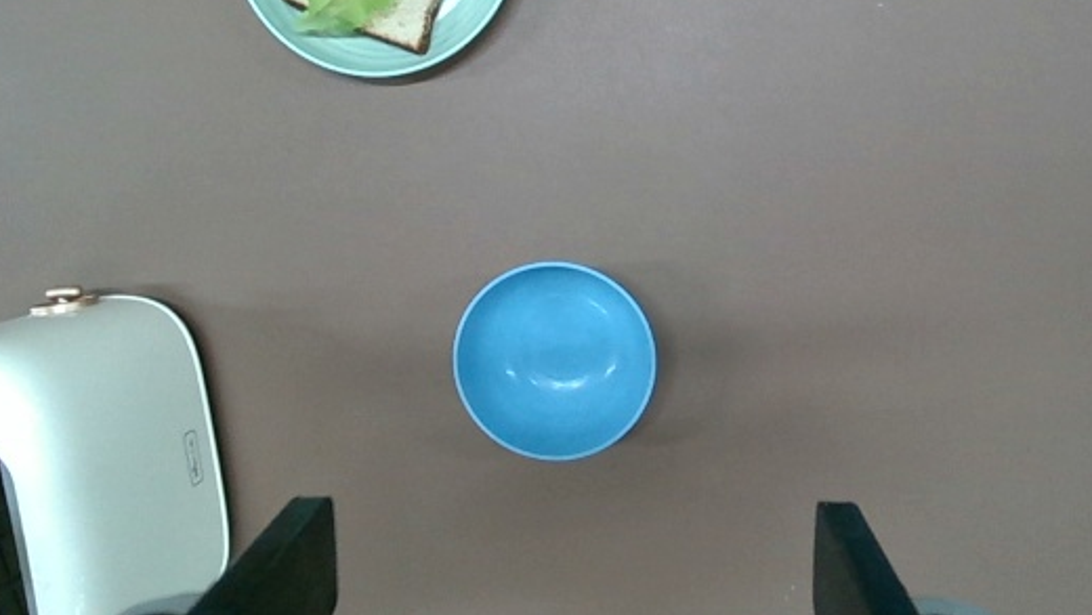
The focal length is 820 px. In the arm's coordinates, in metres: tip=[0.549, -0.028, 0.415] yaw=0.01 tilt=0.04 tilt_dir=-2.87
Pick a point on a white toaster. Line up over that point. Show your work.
White toaster: at (89, 502)
Spot straight below the gripper: (637, 242)
Error right in the image ≈ -0.310 m
Error up in the image ≈ -0.126 m
Image right, in the arm's axes = (cos(yaw), sin(yaw)) = (cos(0.01), sin(0.01)) = (1.000, 0.010)
Image up, in the arm's axes = (-sin(yaw), cos(yaw)) = (-0.010, 1.000)
Move = error right × image right + error up × image up = -0.310 × (1.000, 0.010) + (-0.126) × (-0.010, 1.000) = (-0.309, -0.129) m
Goal = tip + move = (0.549, -0.028) + (-0.309, -0.129) = (0.240, -0.157) m
Length of the move = √((-0.309)² + (-0.129)²) = 0.335 m
Lined up to begin with (within 0.02 m)? 0.335 ≥ 0.02, so no
